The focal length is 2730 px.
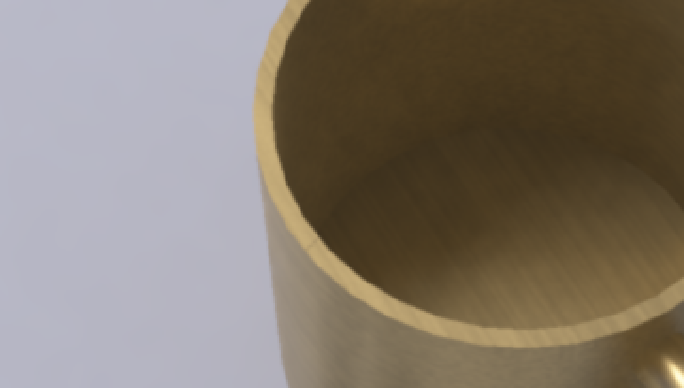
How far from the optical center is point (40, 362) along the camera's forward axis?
0.502 metres

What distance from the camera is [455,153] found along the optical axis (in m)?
0.516

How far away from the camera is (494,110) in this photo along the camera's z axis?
20.15 inches

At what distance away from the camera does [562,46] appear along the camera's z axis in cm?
48.9

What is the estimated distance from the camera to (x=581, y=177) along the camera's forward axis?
0.512 m

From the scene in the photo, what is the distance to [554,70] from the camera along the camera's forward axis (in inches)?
19.56

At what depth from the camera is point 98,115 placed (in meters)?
0.527

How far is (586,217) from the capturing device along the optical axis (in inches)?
20.01
